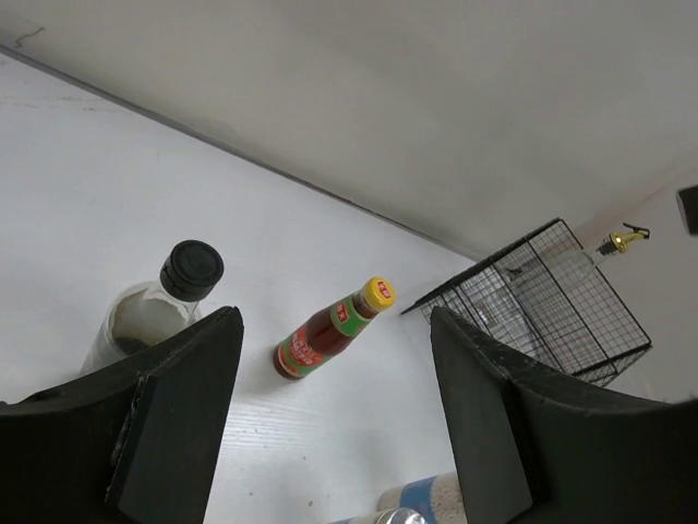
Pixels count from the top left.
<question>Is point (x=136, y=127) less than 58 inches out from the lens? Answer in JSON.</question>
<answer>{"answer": true}</answer>
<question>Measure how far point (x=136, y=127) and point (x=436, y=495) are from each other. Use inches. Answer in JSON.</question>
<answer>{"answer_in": 23.7}</answer>
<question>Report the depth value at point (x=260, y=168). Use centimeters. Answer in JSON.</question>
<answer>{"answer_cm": 70.1}</answer>
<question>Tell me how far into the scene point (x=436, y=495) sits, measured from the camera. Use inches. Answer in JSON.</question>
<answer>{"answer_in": 17.5}</answer>
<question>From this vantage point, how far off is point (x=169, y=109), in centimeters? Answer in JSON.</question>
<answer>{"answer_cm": 62.8}</answer>
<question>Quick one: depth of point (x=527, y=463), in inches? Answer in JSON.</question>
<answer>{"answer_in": 2.6}</answer>
